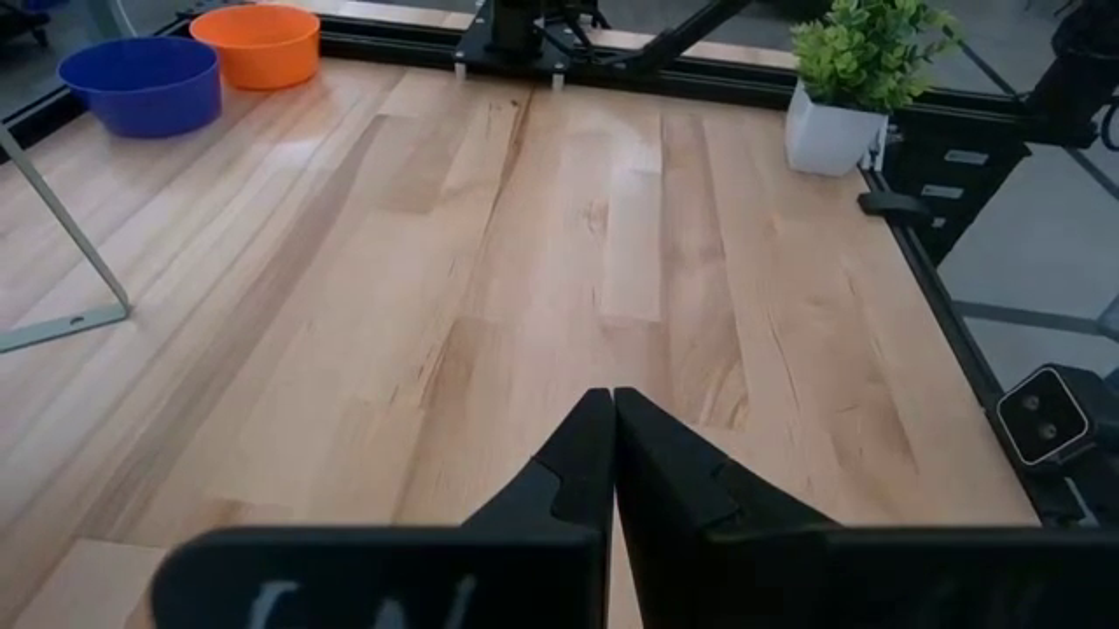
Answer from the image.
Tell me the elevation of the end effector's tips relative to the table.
18.1 cm
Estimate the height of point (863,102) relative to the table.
7.9 cm
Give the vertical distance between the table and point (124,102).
3.5 cm
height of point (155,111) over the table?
2.6 cm
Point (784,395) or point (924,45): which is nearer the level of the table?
Point (784,395)
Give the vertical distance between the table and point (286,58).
2.9 cm
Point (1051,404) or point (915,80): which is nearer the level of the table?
Point (1051,404)
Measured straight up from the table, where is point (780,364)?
0.0 cm
